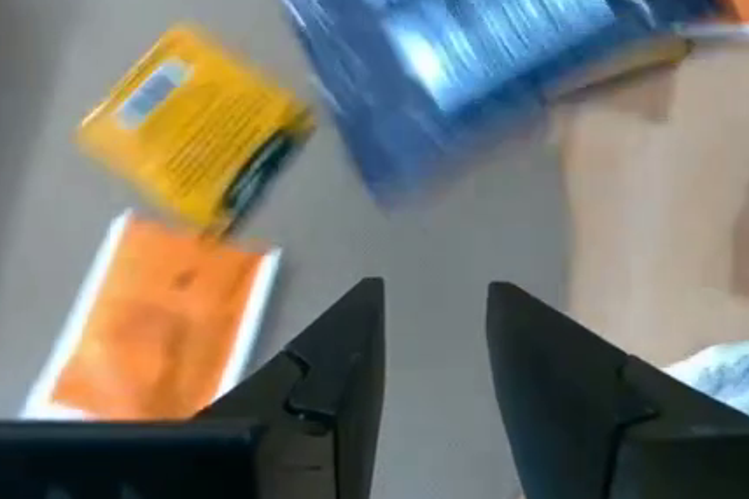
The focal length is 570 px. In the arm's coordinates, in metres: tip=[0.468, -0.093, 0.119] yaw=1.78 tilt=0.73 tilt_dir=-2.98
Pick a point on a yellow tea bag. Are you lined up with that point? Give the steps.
Yellow tea bag: at (198, 128)
Where the gripper would land, going straight down: (409, 375)
Offset right in the image: about -0.082 m
Offset up in the image: about 0.087 m
Image right, in the arm's axes = (cos(yaw), sin(yaw)) = (cos(1.78), sin(1.78)) = (-0.208, 0.978)
Image up, in the arm's axes = (-sin(yaw), cos(yaw)) = (-0.978, -0.208)
Move = offset right * image right + offset up * image up = -0.082 * (-0.208, 0.978) + 0.087 * (-0.978, -0.208) = (-0.068, -0.098) m
New position = tip + move = (0.468, -0.093) + (-0.068, -0.098) = (0.400, -0.191) m
Length of the move = sqrt((-0.068)^2 + (-0.098)^2) = 0.119 m
Lined up (within 0.02 m)? 0.119 >= 0.02, so no
